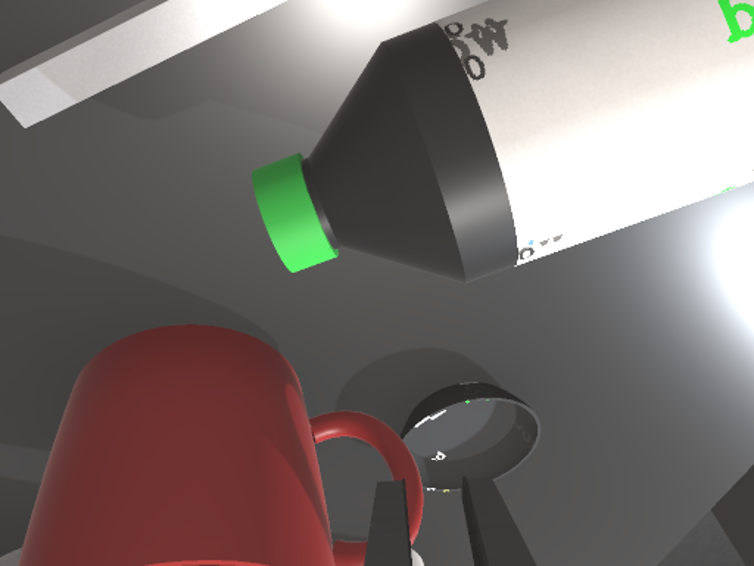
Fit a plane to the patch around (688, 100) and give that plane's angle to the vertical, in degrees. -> 67
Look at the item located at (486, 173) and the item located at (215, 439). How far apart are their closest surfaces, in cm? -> 5.8
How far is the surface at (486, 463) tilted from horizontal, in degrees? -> 63
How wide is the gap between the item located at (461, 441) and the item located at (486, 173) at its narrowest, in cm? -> 9.4
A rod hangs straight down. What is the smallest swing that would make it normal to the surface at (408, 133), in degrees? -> 56
